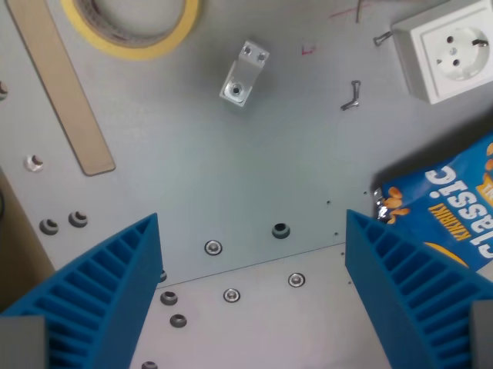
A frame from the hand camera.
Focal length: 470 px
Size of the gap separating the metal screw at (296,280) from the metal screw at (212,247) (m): 0.077
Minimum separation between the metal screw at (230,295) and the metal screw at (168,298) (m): 0.049
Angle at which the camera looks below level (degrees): 67
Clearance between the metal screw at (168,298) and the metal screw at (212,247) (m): 0.061
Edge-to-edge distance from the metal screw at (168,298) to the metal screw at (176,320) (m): 0.013
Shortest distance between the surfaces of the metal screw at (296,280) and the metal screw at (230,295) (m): 0.054
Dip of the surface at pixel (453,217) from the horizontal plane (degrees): 3
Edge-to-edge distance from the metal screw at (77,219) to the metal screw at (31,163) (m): 0.049
